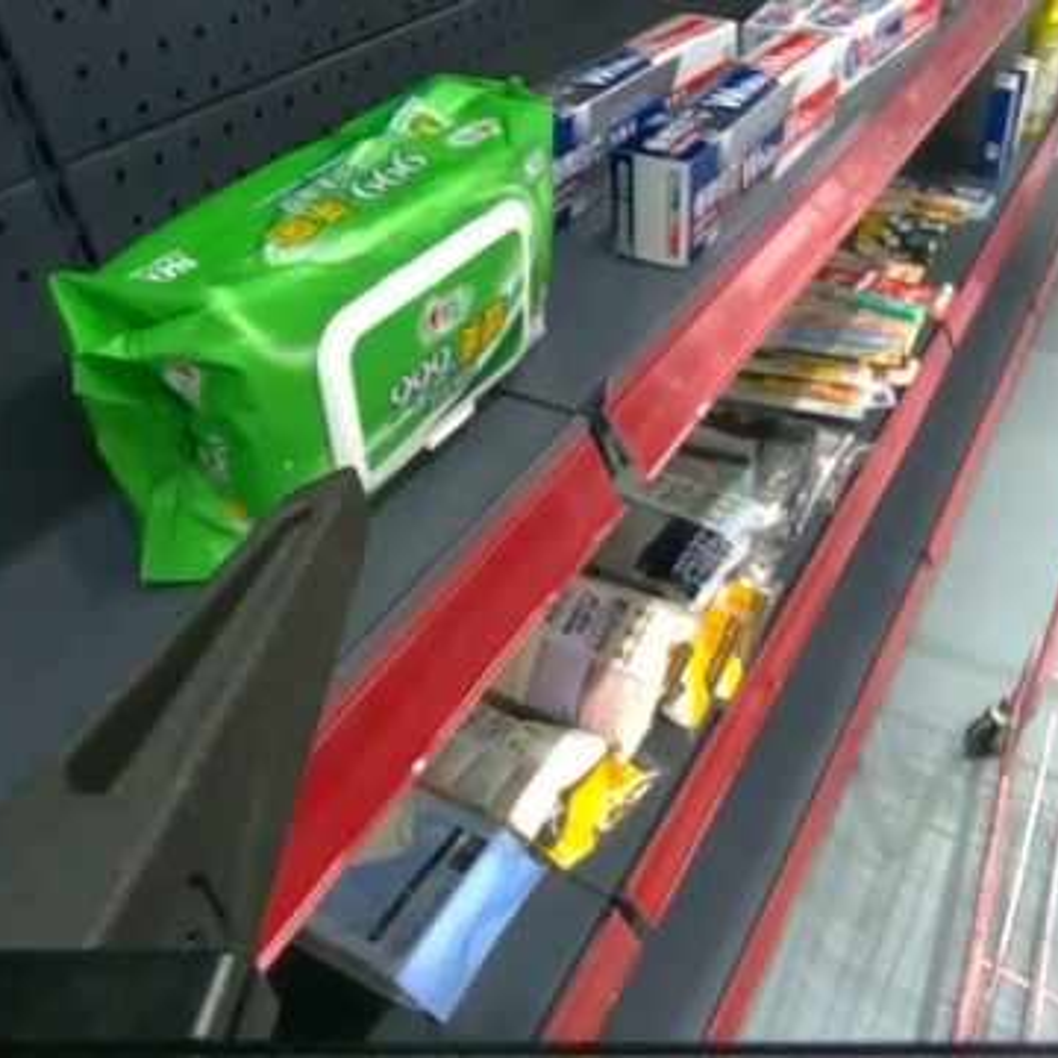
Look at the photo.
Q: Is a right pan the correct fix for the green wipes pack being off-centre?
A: no
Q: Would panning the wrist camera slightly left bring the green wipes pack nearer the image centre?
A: yes
